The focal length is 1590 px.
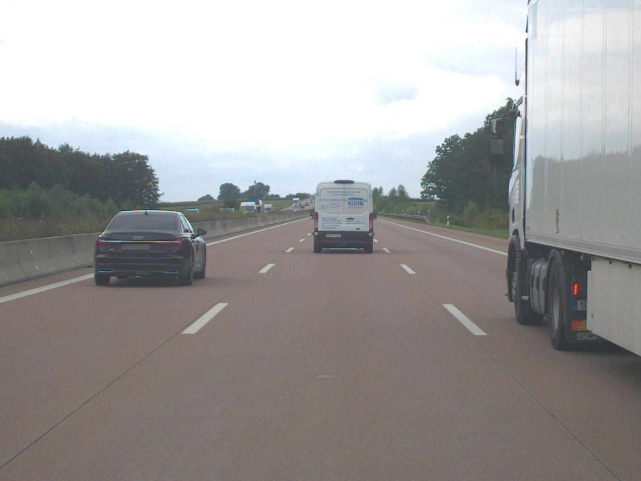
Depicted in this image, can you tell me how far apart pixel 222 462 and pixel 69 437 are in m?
1.48

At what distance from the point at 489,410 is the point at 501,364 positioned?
3.46 meters

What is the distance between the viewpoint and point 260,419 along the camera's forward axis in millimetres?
11558

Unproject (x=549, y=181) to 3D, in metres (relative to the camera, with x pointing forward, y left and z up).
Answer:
(18.58, -2.68, 0.69)

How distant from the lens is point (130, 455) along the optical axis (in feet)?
32.2

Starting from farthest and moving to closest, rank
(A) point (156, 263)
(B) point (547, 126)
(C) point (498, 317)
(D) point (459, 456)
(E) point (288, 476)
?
1. (A) point (156, 263)
2. (C) point (498, 317)
3. (B) point (547, 126)
4. (D) point (459, 456)
5. (E) point (288, 476)

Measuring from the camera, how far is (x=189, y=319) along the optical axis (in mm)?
21416

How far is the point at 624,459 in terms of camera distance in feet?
32.2

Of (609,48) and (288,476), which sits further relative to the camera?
(609,48)

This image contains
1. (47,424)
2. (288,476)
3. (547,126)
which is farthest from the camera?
(547,126)

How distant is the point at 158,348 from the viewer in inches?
672

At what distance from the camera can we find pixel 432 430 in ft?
36.0

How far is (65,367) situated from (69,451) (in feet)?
16.9

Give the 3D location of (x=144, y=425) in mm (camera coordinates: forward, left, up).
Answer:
(11102, 1219, -1279)

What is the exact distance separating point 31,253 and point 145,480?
24324mm

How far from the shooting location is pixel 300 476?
29.8 feet

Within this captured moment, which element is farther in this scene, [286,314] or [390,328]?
[286,314]

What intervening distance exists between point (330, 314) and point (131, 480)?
1366 cm

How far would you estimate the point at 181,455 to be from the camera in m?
9.85

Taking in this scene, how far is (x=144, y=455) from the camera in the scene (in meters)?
9.89

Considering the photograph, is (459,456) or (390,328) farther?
(390,328)

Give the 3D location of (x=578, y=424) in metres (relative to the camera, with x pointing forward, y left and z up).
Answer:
(11.35, -1.84, -1.30)

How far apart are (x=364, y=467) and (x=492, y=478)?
32.7 inches
